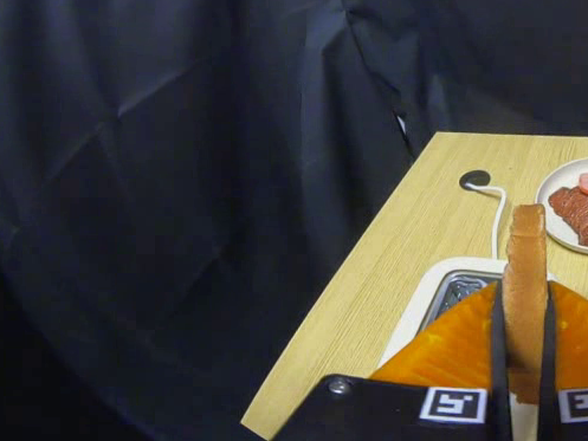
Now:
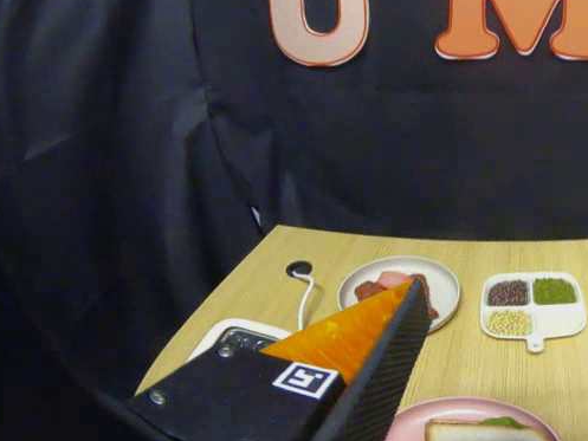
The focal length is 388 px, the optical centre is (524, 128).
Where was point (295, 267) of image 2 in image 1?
[469, 179]
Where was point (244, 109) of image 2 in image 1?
[389, 12]
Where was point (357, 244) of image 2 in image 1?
[535, 146]
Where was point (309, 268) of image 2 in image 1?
[487, 178]
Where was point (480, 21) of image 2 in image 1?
out of view
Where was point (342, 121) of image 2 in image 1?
[516, 15]
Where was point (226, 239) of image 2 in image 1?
[369, 157]
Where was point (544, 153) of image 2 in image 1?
out of view
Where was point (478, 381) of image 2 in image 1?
out of view
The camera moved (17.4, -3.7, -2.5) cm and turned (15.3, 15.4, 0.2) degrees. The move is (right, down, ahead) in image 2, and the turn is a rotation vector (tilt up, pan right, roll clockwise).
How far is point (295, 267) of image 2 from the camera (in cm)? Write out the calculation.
Match in image 1: (469, 179)
Lens distortion: too large to triangulate
Depth ≈ 58.3 cm
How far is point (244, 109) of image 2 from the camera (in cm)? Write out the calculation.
Match in image 1: (389, 12)
Lens distortion: too large to triangulate
Depth ≈ 79.5 cm
